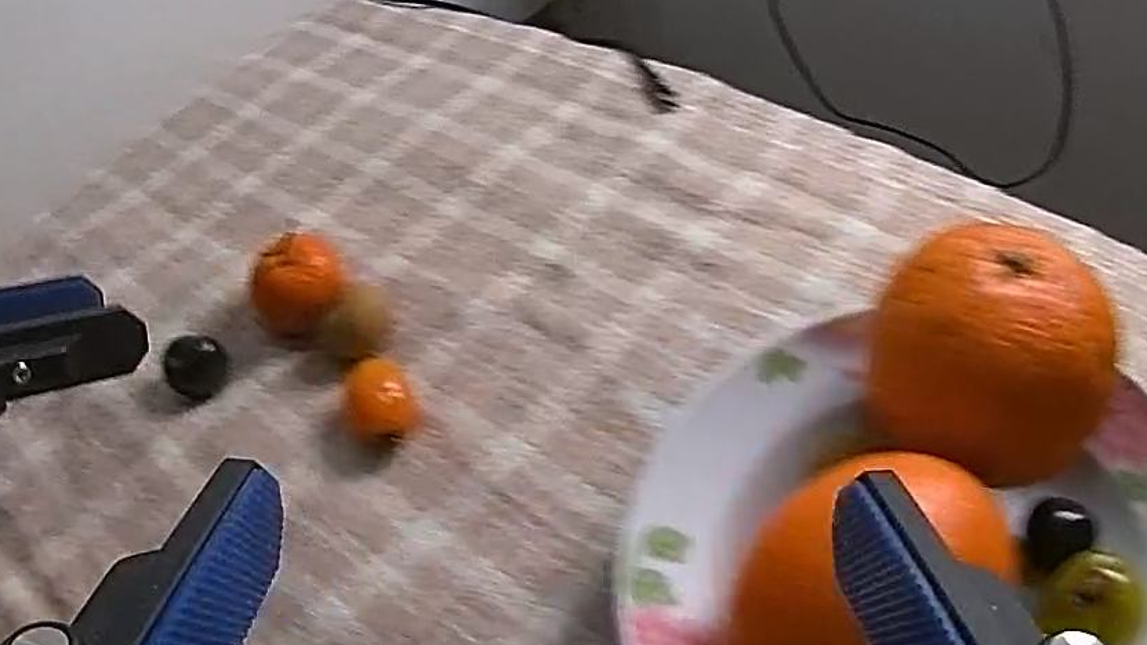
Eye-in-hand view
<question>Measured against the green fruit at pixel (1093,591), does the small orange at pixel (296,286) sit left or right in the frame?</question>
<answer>left</answer>
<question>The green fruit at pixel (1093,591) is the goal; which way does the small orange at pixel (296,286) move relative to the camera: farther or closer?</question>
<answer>closer</answer>
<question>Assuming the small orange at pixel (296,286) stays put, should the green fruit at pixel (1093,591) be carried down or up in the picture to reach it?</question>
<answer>up</answer>
